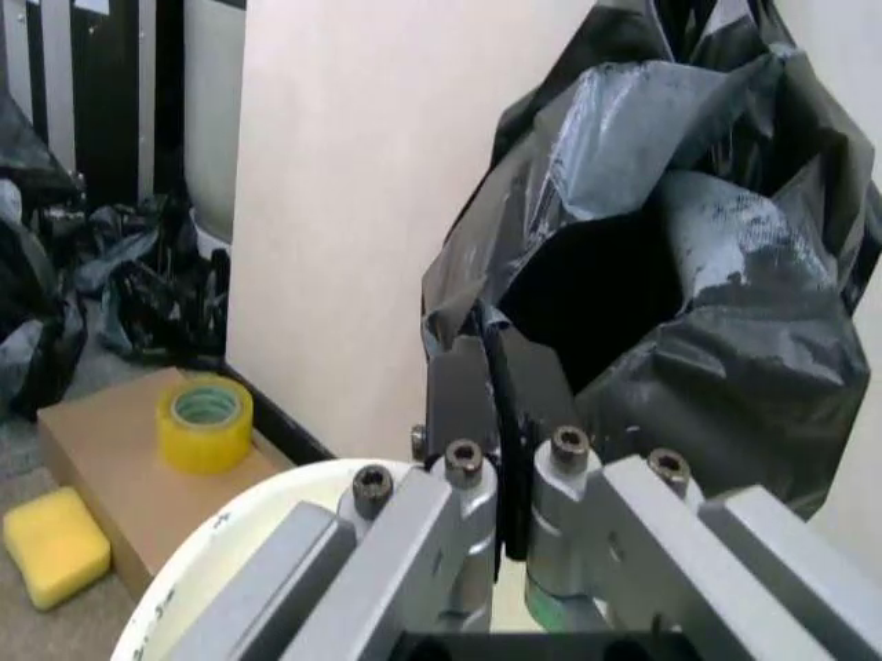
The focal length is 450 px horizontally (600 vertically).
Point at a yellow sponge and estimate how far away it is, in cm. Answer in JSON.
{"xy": [54, 543], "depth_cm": 48.7}
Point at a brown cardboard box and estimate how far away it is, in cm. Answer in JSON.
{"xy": [117, 449], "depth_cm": 57.4}
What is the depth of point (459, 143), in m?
0.509
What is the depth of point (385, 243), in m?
0.583
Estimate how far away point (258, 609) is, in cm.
6.3
